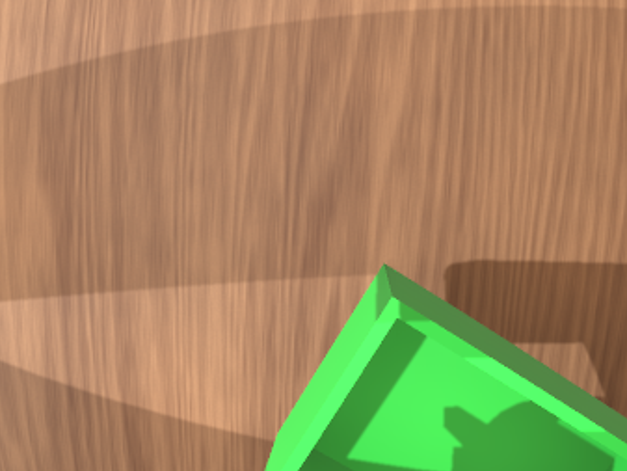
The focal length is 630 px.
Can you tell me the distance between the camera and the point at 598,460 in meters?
0.190

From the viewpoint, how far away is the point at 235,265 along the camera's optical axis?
0.198 m

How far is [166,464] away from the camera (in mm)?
206

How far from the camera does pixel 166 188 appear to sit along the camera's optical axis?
19.8cm

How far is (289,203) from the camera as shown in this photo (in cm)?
19.5

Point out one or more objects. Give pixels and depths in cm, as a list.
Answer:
- bin [469, 470]: 19.4 cm

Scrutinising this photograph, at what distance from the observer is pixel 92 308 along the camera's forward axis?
0.203m

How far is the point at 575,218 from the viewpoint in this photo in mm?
188

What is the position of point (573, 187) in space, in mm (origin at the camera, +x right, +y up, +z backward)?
(82, 17, -187)

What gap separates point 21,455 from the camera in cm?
21.1
